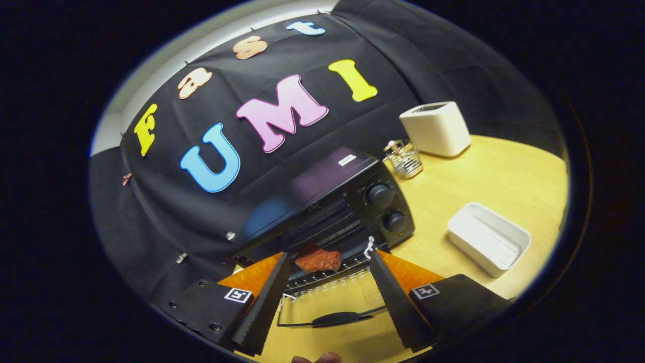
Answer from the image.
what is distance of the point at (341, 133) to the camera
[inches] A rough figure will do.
28 inches
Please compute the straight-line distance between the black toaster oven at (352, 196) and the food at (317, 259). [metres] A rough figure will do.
0.15 metres
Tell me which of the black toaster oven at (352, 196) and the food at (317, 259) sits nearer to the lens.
the black toaster oven
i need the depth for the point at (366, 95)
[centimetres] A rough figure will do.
67 centimetres
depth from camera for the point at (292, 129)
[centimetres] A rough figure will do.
67 centimetres
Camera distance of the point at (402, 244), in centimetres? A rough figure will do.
28 centimetres
